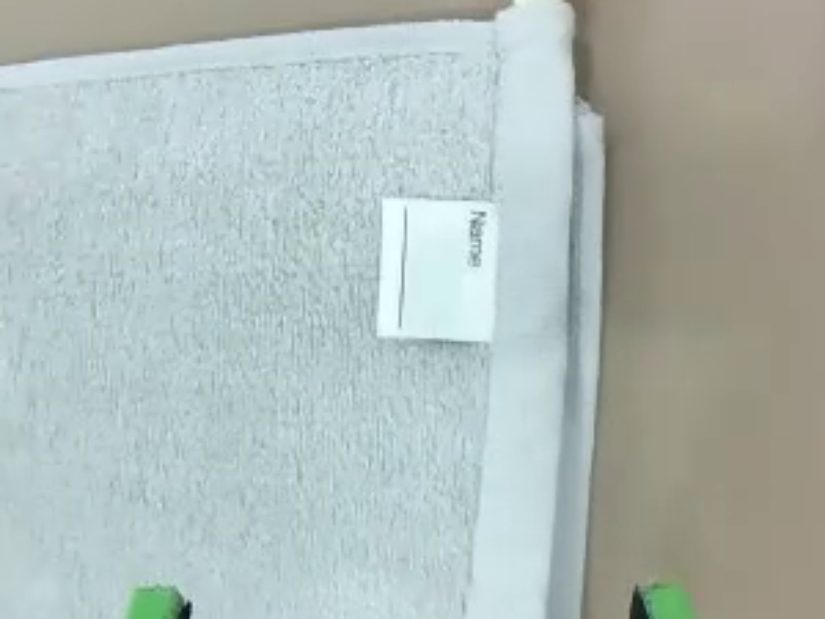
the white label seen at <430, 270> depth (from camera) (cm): 22.6
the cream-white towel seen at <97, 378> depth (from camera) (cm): 26.4
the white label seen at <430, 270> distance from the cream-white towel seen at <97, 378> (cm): 9.9
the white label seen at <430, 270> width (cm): 2.7
